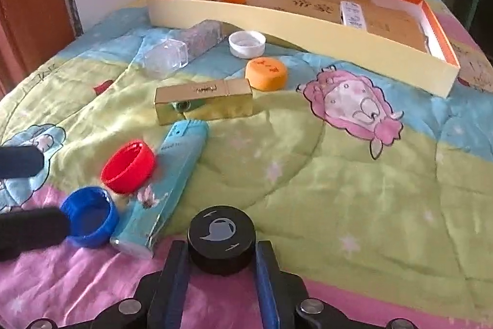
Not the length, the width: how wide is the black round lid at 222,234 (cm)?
Approximately 2.8 cm
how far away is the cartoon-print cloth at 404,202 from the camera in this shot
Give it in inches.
Approximately 5.5 in
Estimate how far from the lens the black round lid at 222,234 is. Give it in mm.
Approximately 121 mm
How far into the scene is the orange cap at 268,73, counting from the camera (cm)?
Approximately 19.6 cm
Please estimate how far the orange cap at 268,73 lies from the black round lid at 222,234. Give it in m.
Approximately 0.124 m
